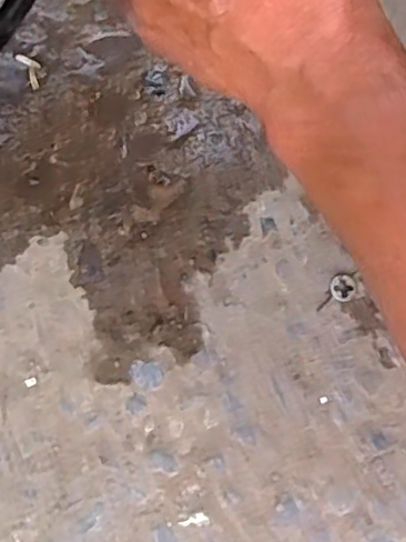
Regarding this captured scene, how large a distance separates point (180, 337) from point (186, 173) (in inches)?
4.68

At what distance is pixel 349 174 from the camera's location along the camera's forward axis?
20.9cm

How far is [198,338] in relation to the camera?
0.451 m

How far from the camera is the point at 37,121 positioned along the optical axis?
18.56 inches

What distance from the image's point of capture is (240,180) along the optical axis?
467mm

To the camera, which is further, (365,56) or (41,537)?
(41,537)

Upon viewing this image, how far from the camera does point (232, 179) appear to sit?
46.7cm

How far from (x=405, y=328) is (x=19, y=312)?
31.6 centimetres

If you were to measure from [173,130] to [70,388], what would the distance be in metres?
0.200

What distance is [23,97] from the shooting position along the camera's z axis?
47.3 centimetres

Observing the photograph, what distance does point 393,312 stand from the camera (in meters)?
0.207

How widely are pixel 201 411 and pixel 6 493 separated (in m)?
0.142

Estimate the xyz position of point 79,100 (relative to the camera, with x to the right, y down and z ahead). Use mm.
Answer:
(-94, -130, 475)

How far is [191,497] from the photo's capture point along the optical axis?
0.436 meters

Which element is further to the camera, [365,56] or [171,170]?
[171,170]

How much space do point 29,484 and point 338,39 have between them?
0.356 m

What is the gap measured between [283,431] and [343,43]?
29.8 cm

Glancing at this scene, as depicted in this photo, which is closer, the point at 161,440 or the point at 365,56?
the point at 365,56

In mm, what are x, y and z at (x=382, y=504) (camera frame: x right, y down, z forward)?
(119, 155, 439)

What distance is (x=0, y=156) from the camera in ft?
1.527

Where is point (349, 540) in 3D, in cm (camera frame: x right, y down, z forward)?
(9.6, 17.6, 43.6)
